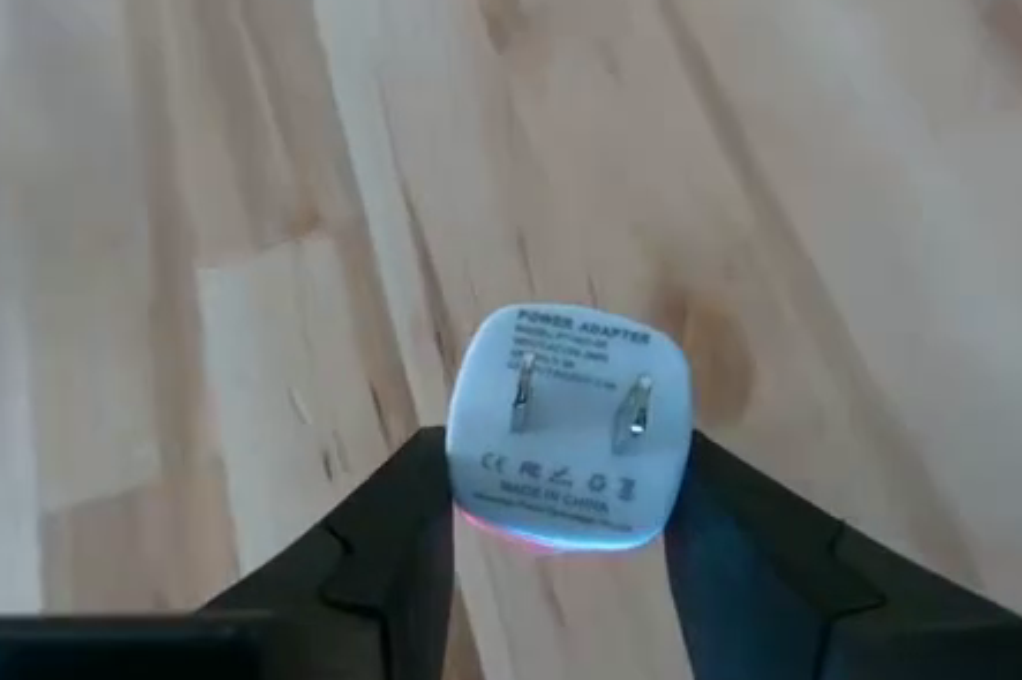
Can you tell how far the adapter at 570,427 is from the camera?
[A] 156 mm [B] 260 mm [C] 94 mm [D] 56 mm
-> [C] 94 mm
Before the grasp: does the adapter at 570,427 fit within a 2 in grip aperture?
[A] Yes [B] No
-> [A] Yes
